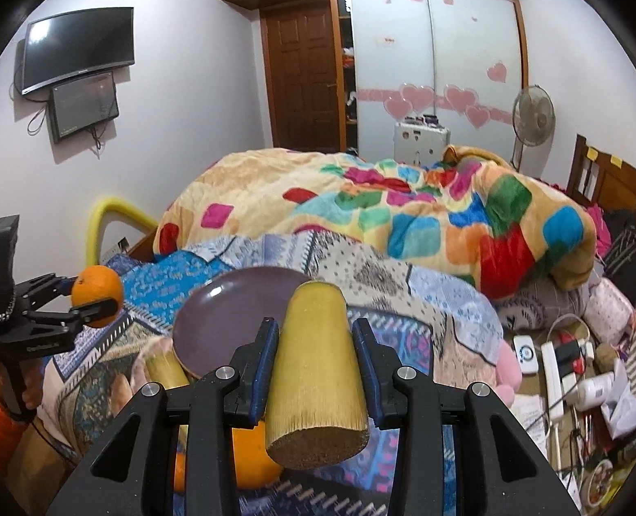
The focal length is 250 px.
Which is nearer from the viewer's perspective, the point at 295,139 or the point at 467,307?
the point at 467,307

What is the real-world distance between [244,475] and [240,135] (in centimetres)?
256.4

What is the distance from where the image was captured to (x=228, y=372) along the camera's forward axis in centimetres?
7.2

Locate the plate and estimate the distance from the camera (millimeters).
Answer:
(230,316), 301 millimeters

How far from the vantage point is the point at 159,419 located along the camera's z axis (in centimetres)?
5.0

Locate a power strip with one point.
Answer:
(555, 373)

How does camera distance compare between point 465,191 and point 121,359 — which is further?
point 465,191

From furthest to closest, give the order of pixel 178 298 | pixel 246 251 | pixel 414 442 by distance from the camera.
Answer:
pixel 246 251, pixel 178 298, pixel 414 442

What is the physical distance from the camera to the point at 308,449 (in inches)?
2.52

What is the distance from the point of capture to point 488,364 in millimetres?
363

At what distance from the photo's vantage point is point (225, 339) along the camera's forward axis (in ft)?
0.888

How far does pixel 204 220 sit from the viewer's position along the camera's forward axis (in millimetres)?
642

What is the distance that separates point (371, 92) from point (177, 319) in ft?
6.578

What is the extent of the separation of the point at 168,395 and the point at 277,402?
3.7 cm

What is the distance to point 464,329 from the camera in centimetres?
40.4

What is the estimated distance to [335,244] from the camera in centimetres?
47.1

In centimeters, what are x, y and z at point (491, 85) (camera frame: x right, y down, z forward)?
(132.6, -133.0, 123.2)

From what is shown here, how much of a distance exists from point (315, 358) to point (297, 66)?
9.331 feet

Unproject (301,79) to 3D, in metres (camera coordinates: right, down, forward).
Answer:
(-0.161, -1.864, 2.147)
